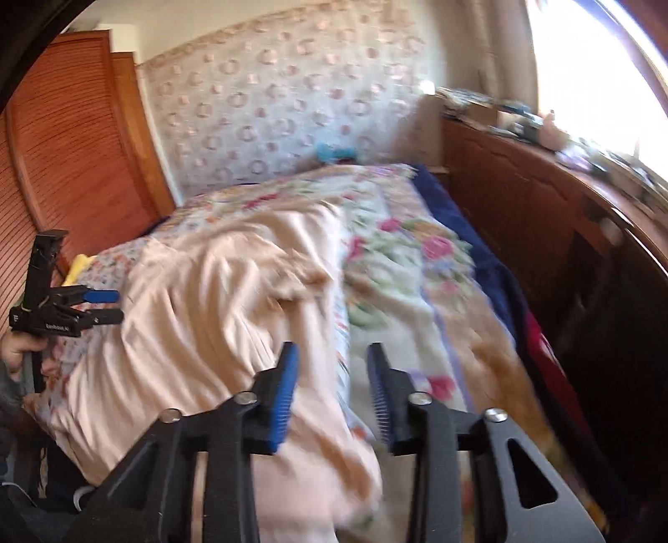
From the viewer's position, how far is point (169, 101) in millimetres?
1476

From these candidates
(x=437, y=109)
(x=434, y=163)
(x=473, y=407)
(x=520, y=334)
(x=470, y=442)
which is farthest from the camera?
(x=434, y=163)

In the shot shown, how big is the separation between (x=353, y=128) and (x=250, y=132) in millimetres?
823

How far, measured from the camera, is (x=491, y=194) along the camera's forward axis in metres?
1.255

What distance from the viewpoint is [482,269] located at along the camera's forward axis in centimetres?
65.0

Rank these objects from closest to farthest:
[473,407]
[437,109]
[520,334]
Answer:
[473,407], [520,334], [437,109]

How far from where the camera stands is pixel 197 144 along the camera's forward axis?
1.787 metres

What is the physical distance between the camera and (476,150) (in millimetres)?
1282

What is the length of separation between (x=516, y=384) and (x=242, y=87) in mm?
2307

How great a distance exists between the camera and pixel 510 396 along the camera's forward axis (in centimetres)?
37.3

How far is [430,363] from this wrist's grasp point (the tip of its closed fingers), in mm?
408

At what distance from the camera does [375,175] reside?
1.365 m

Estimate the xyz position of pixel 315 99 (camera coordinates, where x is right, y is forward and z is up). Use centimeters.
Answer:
(-12.6, 161.2, 141.0)

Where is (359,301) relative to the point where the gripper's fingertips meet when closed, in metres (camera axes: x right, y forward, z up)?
(0.066, 0.502, -0.004)

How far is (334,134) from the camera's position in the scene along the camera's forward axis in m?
1.808

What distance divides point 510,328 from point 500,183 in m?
1.058

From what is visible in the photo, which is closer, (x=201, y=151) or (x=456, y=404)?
(x=456, y=404)

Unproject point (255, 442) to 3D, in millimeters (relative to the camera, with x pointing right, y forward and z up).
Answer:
(-22, 61, -44)

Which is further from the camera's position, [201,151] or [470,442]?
[201,151]

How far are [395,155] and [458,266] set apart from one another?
1558 mm

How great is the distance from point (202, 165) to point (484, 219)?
2252 millimetres

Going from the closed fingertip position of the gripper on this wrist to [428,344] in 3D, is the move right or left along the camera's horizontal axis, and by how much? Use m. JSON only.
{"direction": "right", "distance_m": 0.198}

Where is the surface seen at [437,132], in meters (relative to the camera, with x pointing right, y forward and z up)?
(0.854, 1.725, 1.238)

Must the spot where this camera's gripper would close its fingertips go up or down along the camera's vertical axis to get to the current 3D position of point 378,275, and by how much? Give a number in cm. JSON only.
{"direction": "up", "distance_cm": 6.3}

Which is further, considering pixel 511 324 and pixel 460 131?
pixel 460 131

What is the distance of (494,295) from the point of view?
56.6cm

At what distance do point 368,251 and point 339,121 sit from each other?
149.6 cm
